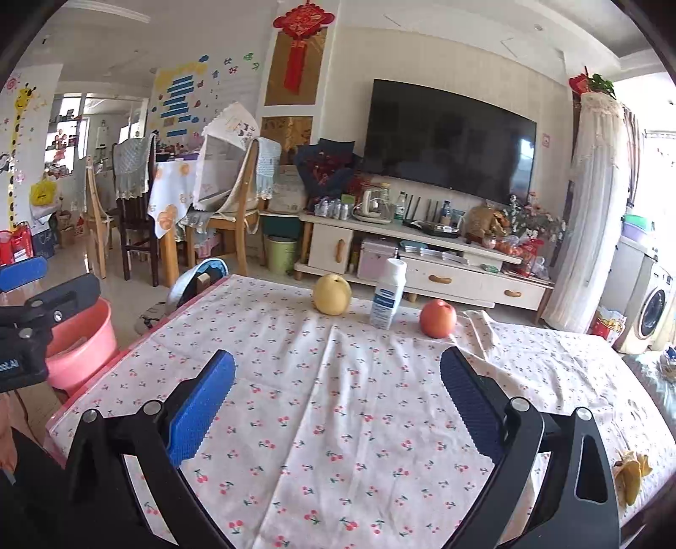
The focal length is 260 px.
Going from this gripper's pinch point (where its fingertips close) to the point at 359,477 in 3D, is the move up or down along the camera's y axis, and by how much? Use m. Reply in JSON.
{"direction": "down", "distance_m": 0.176}

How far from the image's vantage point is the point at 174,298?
539mm

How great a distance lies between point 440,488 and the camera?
0.663ft

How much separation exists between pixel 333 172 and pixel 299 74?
2.974 ft

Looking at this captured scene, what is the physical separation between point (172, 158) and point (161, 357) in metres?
1.423

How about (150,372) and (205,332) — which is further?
(205,332)

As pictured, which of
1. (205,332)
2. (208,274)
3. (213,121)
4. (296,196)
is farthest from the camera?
(296,196)

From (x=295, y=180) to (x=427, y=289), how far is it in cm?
111.8

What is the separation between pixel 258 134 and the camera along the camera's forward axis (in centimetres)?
132.8

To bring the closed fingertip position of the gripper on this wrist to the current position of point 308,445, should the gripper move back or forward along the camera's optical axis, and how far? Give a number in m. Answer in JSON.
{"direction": "forward", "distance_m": 0.125}

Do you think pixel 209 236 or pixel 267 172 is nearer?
pixel 267 172

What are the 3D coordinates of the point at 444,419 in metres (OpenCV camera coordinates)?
(0.145, 0.193, 0.302)

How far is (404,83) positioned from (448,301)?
1.512 m

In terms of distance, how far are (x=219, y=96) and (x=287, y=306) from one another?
7.162 ft

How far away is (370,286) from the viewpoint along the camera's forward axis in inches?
68.41

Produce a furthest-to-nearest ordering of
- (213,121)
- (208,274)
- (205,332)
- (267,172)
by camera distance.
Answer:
(267,172) → (213,121) → (208,274) → (205,332)

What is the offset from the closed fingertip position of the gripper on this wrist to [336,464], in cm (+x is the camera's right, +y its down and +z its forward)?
(-0.5, 16.6, 10.4)

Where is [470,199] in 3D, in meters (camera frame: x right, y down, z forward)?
(0.918, -0.560, 1.609)

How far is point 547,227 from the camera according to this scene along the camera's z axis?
1.389 m

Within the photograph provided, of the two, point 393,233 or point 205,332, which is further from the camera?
point 393,233

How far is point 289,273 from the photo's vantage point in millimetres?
1796

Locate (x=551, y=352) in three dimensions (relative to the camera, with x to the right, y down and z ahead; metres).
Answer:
(0.503, 0.174, 0.448)

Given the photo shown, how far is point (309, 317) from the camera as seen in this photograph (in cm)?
50.8

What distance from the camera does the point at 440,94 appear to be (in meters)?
1.327

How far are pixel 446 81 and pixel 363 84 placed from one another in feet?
1.955

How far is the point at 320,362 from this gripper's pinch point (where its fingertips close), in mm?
284

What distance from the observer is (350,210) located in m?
1.578
